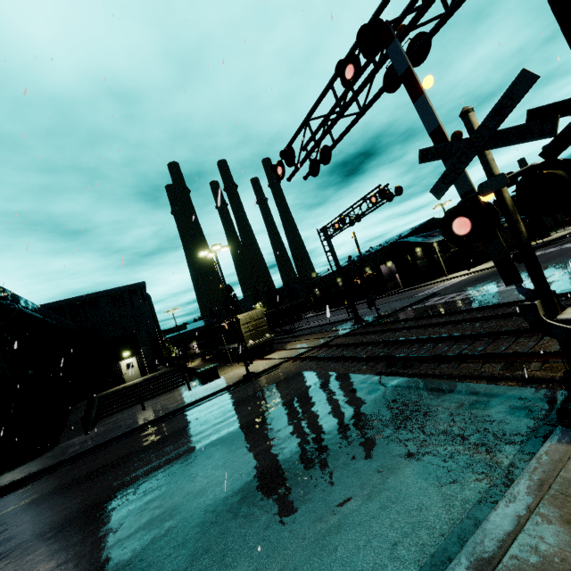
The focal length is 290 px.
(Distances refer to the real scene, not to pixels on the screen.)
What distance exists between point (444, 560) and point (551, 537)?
1.12 meters

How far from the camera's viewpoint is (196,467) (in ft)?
26.6

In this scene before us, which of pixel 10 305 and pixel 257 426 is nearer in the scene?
pixel 257 426

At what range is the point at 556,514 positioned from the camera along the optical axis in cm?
313

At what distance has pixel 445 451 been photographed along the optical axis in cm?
515

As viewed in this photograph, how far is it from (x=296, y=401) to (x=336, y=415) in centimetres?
281

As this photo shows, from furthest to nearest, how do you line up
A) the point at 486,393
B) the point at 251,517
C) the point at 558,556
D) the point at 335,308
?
the point at 335,308 > the point at 486,393 > the point at 251,517 > the point at 558,556

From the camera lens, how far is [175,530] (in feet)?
18.5

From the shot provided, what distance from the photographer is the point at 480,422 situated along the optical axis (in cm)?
564

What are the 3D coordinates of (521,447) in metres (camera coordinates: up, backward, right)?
(-2.63, -4.63, 3.83)

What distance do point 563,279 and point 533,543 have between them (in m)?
17.8

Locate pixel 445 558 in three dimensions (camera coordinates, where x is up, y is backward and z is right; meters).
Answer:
(-3.13, -3.27, 1.83)

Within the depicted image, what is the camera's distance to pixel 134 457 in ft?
36.0

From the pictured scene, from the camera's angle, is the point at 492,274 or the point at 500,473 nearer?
the point at 500,473

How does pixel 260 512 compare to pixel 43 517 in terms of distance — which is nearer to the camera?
pixel 260 512

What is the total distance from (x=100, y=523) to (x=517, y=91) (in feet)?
38.7

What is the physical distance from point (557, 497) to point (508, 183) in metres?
4.11

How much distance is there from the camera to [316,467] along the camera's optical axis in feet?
19.9

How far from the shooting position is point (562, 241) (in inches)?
1453

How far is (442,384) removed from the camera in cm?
793

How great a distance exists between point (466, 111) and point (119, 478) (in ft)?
43.4

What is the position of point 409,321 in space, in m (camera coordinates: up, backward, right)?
(-2.30, -18.14, 7.91)

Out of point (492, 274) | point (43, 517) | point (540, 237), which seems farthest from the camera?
point (540, 237)
